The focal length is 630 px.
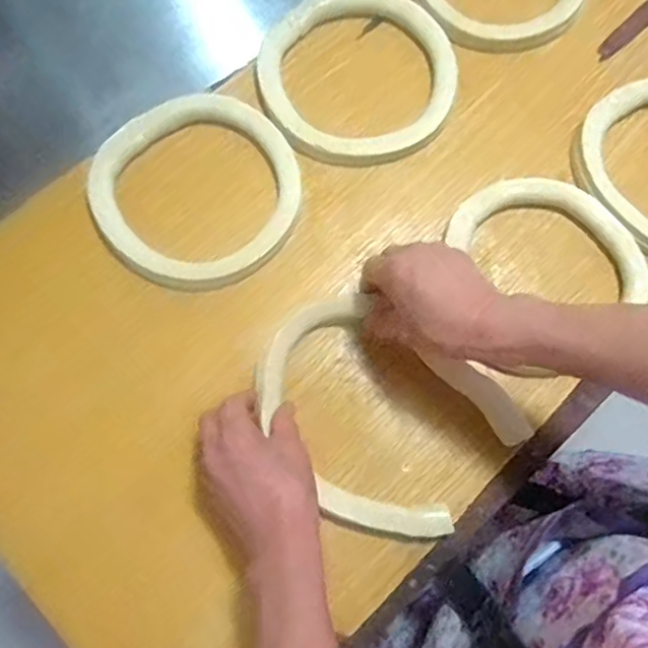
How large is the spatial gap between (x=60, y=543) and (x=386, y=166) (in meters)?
0.422

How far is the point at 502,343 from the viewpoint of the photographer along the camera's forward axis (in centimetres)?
41.2

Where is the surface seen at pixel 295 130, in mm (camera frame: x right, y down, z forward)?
(-26, -177, 578)

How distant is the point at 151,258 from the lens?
0.547 m

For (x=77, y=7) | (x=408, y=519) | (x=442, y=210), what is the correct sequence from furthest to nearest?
(x=77, y=7)
(x=442, y=210)
(x=408, y=519)

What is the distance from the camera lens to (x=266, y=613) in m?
0.381

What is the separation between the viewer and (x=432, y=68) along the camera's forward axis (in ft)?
2.000

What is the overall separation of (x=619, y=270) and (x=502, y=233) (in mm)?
106

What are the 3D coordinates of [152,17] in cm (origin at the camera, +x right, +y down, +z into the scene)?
(-19.3, -34.6, 71.8)

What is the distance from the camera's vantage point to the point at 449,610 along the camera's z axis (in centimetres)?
50.6

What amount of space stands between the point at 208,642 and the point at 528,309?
36.3cm

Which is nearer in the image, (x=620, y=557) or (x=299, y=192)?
(x=620, y=557)

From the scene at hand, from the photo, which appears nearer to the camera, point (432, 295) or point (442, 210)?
point (432, 295)

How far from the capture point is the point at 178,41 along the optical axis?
0.729m

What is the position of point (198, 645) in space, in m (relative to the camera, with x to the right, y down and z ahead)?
(-0.101, 0.258, 0.498)

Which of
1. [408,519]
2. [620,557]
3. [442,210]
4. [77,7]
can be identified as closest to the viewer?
[620,557]

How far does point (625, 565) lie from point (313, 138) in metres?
0.421

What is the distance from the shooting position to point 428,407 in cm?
51.9

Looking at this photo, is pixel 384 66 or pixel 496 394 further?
pixel 384 66

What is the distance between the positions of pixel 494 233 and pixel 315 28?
0.865 ft

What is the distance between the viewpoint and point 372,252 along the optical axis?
574 millimetres

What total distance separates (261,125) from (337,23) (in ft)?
0.457

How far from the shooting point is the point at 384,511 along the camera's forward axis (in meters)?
0.491
